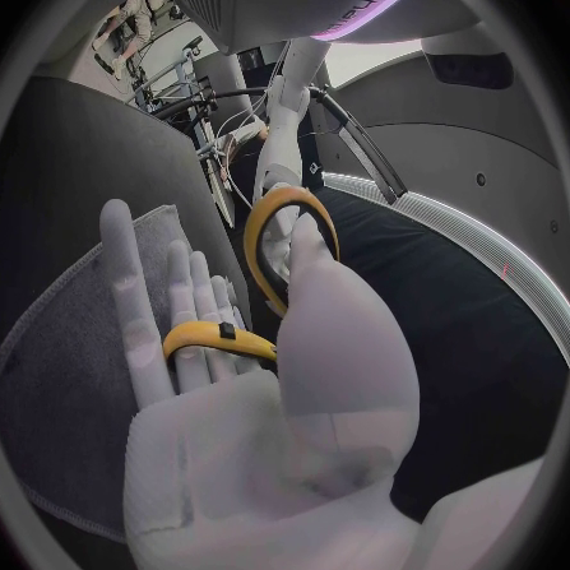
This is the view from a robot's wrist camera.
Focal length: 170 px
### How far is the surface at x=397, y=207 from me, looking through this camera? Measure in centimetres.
Close to 151.0 centimetres.

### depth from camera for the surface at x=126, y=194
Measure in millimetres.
Estimated at 137 millimetres.

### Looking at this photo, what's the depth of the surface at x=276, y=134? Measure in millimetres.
The surface at x=276, y=134 sits about 340 millimetres away.

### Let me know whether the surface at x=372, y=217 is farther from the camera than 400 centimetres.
No.

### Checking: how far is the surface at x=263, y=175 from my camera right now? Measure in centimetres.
32.3 centimetres, roughly.

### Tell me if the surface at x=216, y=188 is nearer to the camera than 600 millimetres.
No.

